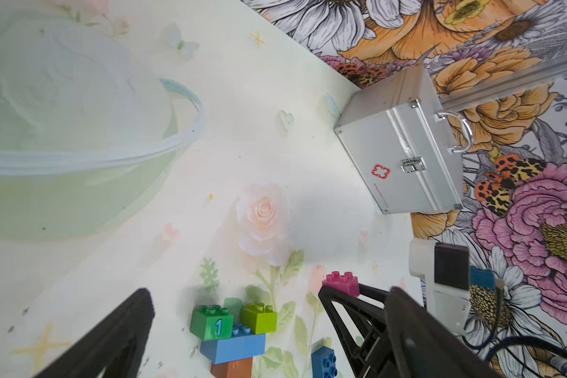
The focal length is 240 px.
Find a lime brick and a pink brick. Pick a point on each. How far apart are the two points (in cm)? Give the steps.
Lime brick: at (258, 315), depth ≈ 27.6 cm
Pink brick: at (344, 283), depth ≈ 28.0 cm
Gap in the image plane ≈ 10.5 cm
Depth gap = 28.0 - 27.6 = 0.4 cm
Straight-line distance = sqrt(gap in the image plane^2 + depth gap^2) = sqrt(10.5^2 + 0.4^2) = 10.5 cm
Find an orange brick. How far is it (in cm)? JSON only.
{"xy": [232, 372], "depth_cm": 24.4}
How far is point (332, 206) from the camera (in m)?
0.46
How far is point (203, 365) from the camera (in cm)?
25.6
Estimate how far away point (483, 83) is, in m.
0.67
